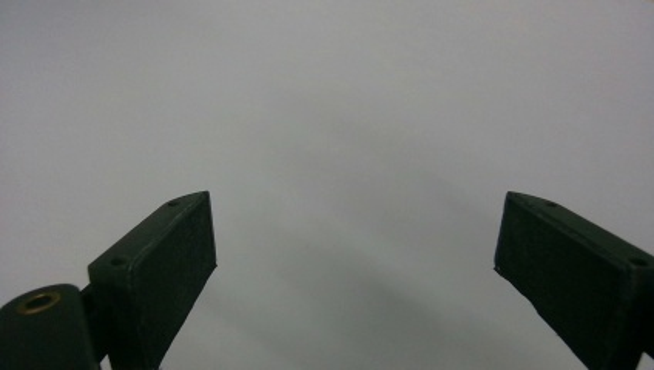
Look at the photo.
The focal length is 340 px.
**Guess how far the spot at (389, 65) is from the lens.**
20.2 centimetres

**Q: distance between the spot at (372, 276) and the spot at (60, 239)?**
12.1 centimetres

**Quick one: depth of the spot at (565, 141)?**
18.6 centimetres

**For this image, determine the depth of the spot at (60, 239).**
12.7 centimetres

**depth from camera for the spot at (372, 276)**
13.4 centimetres

